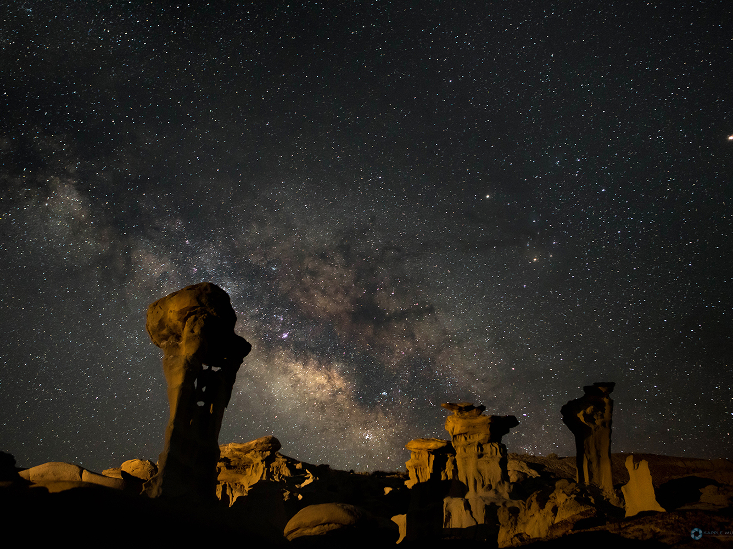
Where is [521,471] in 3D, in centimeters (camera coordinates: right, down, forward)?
(1174, 1506, 3100)

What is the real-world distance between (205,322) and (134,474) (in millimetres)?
11666

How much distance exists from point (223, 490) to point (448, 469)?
482 inches

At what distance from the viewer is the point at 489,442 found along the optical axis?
72.6ft

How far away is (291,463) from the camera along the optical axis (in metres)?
24.4

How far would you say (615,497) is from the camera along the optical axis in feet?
62.4

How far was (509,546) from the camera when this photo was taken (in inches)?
386

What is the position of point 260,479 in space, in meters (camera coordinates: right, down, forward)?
(-5.74, 11.15, 21.93)

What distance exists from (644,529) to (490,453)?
1606 cm

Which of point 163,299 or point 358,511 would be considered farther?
point 163,299

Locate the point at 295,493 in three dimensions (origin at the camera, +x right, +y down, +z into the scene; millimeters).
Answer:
(-3674, 11363, 20972)

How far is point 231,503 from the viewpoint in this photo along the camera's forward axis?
20401 mm

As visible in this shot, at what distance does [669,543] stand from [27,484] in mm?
9655

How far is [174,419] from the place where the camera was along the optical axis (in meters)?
12.1

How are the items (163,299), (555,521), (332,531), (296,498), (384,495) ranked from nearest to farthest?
(332,531) < (555,521) < (163,299) < (296,498) < (384,495)

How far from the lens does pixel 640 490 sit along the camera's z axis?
16315 millimetres

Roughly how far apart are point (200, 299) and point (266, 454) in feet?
43.5

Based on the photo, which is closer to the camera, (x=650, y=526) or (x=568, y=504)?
(x=650, y=526)

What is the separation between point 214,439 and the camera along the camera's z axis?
42.1 ft

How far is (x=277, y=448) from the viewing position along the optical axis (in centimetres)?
2364

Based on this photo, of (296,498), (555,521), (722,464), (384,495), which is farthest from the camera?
(722,464)

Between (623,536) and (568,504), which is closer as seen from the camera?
(623,536)

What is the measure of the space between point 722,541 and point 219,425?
40.0 feet
